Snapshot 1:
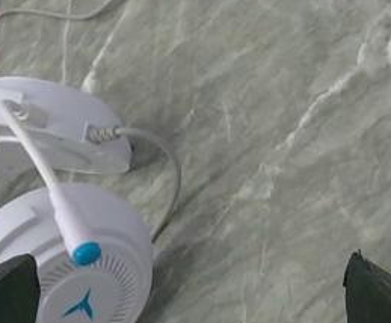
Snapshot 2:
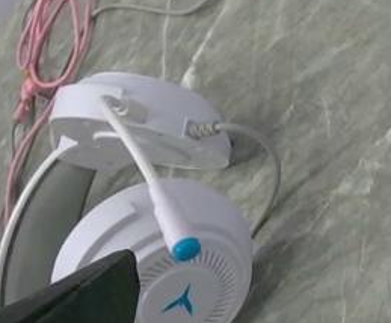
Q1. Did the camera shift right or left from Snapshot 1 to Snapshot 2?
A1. Left.

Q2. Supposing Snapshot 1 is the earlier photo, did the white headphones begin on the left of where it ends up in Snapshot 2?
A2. Yes.

